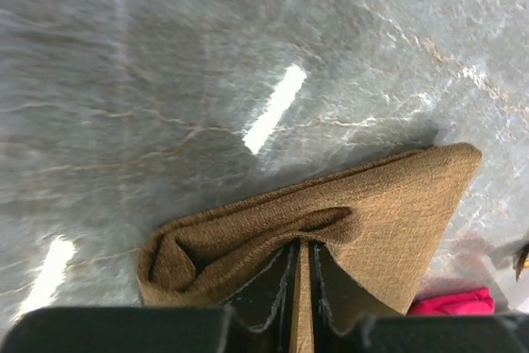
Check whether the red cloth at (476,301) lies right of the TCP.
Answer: Yes.
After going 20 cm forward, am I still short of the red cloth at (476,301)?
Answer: No.
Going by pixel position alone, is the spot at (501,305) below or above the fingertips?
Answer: Below.
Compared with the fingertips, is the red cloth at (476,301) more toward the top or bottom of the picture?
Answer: Bottom.
